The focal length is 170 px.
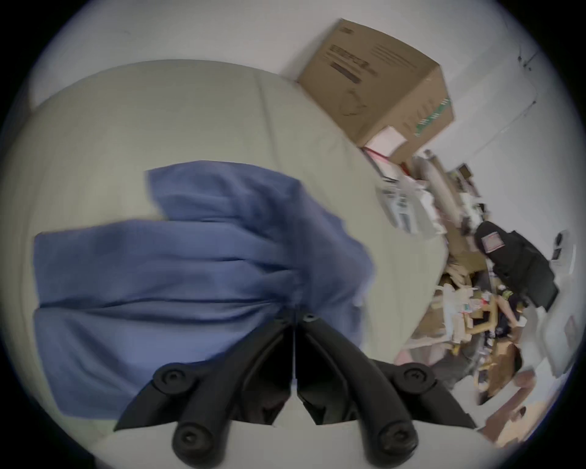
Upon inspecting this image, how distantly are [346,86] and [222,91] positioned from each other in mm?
522

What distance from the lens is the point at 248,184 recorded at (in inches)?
8.40

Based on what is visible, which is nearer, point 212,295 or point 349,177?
point 212,295

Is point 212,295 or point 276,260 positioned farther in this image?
point 276,260

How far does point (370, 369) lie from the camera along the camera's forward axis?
0.154ft

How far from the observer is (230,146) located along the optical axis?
26.8 cm

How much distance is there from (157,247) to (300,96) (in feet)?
2.50

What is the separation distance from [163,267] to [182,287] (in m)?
0.03

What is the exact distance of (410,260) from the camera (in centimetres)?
41.7

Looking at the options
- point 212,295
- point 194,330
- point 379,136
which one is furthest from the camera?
point 379,136

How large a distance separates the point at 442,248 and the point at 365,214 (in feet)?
2.16

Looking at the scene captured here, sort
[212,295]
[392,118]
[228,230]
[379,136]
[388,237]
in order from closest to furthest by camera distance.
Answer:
[212,295] → [228,230] → [388,237] → [392,118] → [379,136]

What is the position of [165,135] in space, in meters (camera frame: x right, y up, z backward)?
(-0.216, 0.170, -0.210)

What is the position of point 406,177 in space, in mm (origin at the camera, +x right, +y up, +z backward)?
(476, 245, -606)

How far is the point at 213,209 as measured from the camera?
19.2cm

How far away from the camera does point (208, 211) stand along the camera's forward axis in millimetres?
190

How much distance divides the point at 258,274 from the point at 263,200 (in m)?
0.09

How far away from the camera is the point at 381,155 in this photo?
27.56 inches

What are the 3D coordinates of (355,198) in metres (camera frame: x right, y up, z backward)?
(0.147, 0.089, -0.389)

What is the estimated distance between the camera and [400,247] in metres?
0.41

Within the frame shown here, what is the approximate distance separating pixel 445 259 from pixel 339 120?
0.81m

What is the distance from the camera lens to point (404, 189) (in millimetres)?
615
